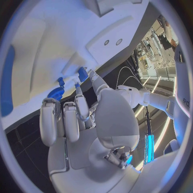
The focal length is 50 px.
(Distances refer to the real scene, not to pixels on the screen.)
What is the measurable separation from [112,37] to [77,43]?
7.6 cm

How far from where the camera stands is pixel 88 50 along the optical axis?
0.313 ft

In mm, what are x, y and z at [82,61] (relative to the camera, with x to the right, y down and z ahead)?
(-29, -64, 114)

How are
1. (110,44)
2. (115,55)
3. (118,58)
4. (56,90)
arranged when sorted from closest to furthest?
(110,44) → (56,90) → (115,55) → (118,58)

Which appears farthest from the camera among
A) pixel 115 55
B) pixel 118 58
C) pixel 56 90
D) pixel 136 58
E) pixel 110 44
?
pixel 136 58

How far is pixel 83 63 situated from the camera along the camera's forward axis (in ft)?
0.400

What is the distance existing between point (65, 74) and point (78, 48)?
55 millimetres

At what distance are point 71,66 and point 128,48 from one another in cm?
29.9

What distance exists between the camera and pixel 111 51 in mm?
149

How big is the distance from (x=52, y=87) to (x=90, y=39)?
13.4 cm

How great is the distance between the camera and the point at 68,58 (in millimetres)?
85

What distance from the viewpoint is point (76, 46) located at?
7.4 cm

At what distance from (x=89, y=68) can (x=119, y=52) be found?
14.5 centimetres

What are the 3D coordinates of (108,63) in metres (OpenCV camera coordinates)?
(0.072, -0.140, 0.259)

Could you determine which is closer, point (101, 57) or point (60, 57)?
point (60, 57)

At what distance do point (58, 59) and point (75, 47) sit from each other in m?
0.034

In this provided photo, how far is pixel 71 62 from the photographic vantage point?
9.4 centimetres

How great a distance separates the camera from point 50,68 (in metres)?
0.072

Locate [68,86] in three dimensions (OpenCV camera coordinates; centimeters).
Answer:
(-10.6, -3.0, 20.8)

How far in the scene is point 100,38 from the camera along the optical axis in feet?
0.253

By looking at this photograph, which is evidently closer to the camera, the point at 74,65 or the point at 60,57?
the point at 60,57

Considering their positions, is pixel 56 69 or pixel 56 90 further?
pixel 56 90

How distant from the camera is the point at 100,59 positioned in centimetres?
16.1
